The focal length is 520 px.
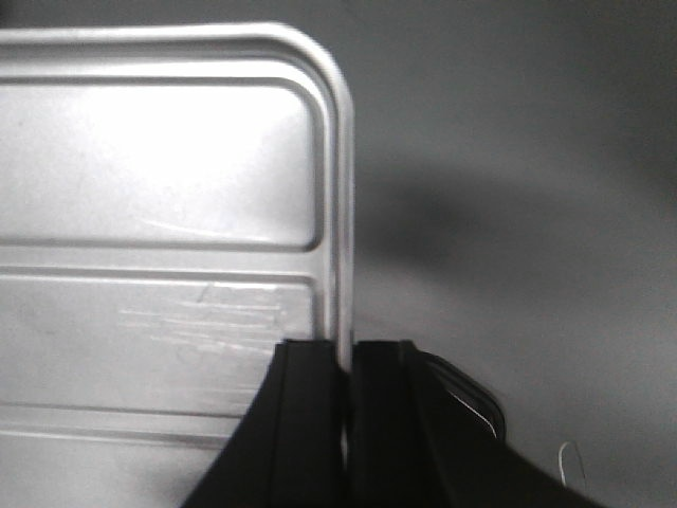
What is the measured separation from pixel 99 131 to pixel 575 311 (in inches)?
39.74

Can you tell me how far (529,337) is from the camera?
986 mm

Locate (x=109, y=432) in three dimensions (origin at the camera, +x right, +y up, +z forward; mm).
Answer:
(-55, -47, 127)

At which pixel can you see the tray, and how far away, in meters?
(160, 191), 0.113 meters

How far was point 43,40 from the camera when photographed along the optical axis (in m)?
0.107

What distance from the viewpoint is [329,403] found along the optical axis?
88mm

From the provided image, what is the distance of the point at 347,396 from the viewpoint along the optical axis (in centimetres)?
10.1

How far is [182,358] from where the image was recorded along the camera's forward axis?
0.113m

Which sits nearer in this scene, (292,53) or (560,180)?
(292,53)

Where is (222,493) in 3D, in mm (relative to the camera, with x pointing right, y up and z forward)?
(-14, -32, 67)

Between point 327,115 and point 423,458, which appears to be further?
point 327,115

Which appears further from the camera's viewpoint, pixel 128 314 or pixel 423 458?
pixel 128 314

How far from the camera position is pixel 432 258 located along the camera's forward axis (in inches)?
39.46

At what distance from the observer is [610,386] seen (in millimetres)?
975

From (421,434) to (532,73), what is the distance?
40.46 inches

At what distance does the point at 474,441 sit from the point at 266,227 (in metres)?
0.058

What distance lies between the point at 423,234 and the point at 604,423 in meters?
0.481

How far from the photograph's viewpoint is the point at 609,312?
977 millimetres
